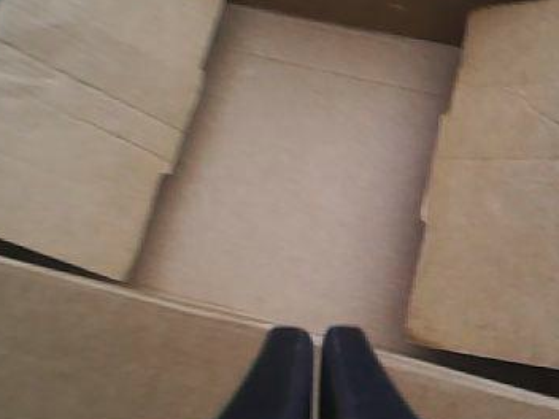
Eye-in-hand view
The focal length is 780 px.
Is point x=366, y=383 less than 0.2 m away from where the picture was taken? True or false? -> True
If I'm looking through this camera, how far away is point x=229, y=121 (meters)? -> Approx. 0.432 m
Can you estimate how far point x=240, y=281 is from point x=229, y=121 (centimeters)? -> Approx. 9.0 cm
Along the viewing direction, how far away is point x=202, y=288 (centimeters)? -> Approx. 40.5 cm
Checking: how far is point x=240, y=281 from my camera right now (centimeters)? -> Approx. 40.5 cm
